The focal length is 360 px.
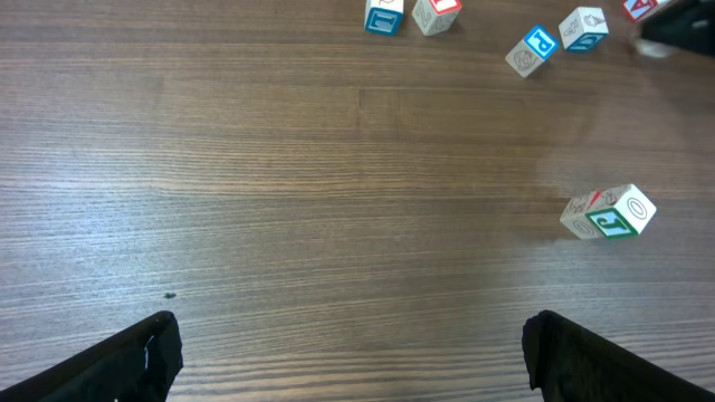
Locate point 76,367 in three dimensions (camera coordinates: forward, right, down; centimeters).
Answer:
(6.4, -5.0, 3.0)

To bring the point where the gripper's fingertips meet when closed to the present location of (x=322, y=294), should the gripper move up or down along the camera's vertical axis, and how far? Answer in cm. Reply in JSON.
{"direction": "down", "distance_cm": 3.7}

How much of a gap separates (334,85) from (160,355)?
0.278 metres

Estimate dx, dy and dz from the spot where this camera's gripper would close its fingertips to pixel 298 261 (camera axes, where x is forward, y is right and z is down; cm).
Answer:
(18.6, -4.5, 1.3)

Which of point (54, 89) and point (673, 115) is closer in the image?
point (54, 89)

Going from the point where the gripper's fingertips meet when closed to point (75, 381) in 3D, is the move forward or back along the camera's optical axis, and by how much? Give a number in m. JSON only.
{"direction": "back", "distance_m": 0.033}

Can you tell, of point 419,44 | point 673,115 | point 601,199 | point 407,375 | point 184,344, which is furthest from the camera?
point 673,115

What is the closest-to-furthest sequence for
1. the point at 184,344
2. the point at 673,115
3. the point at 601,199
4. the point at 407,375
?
the point at 184,344 < the point at 407,375 < the point at 601,199 < the point at 673,115

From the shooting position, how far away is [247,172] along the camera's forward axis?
0.291 metres

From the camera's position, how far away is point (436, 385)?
0.279m

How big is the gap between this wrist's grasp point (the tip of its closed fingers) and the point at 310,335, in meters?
0.190

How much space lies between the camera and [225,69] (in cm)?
30.8

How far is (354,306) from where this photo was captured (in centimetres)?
28.2

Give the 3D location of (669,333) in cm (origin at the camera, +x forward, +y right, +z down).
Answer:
(32.9, 28.5, 12.0)

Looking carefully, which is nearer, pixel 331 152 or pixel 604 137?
pixel 331 152

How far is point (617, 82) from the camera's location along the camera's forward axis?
39.1 centimetres

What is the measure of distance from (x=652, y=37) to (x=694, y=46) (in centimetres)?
5.0

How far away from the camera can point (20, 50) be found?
11.02 inches

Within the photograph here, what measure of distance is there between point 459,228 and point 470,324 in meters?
0.080

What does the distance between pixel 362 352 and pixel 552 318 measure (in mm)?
210

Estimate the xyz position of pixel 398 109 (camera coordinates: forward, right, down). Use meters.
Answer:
(0.331, 0.036, -0.084)

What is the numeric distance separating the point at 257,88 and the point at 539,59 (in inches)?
10.34

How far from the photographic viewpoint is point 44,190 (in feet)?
0.852

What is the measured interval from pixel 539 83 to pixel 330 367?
13.23 inches

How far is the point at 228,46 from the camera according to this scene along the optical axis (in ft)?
1.032

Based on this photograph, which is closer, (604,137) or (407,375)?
(407,375)

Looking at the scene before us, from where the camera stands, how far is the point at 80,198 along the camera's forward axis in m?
0.263
